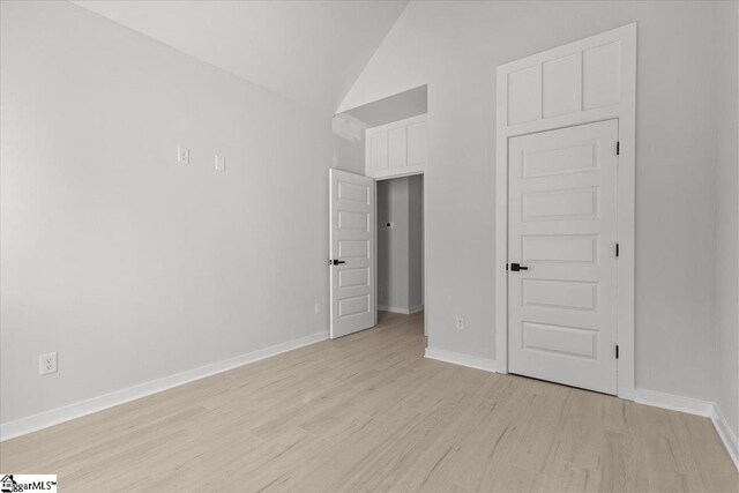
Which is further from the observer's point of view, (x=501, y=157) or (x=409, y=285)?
(x=409, y=285)

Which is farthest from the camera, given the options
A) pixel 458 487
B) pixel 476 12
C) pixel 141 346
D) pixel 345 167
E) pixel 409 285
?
pixel 409 285

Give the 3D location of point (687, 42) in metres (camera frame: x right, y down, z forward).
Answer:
(2.14, -1.38, 2.34)

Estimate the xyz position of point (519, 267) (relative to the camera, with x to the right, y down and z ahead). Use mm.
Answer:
(1293, 180, 3004)

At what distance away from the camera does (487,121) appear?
3180 millimetres

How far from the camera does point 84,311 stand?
7.99ft

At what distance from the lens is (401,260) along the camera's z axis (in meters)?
5.92

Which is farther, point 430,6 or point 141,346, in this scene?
point 430,6

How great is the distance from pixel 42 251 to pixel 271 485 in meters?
2.08

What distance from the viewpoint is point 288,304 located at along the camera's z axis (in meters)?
3.85

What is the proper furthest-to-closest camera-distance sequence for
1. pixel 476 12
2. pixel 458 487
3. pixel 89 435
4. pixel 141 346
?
pixel 476 12 > pixel 141 346 > pixel 89 435 > pixel 458 487

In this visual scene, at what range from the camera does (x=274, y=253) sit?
12.2ft

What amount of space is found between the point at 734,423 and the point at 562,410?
2.76 ft

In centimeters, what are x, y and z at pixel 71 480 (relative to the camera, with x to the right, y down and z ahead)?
(-147, 116, 171)

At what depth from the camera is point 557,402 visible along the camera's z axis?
2.52 m

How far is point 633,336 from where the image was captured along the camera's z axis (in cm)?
252

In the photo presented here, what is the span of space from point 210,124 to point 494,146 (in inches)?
101

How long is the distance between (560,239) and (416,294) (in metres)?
3.38

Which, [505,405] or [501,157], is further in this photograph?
[501,157]

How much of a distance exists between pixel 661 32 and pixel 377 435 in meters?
3.31

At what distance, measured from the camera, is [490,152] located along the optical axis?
10.4 feet

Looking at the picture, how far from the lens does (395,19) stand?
3820mm

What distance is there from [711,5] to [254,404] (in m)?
4.12
